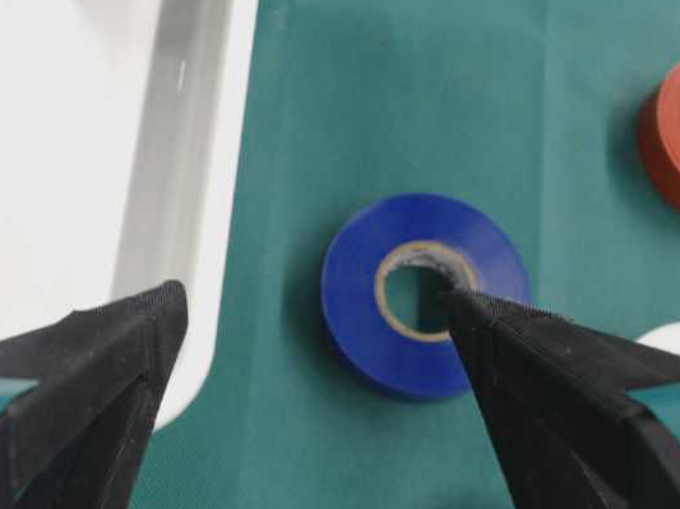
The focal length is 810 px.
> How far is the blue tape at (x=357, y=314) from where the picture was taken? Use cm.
28.0 cm, roughly.
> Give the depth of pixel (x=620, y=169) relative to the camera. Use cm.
Somewhere near 33.5 cm.
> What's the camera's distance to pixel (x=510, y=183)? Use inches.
Estimated at 12.8 in.
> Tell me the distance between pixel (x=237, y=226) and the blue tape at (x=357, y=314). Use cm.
It's about 5.8 cm.
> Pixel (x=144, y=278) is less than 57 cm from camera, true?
yes
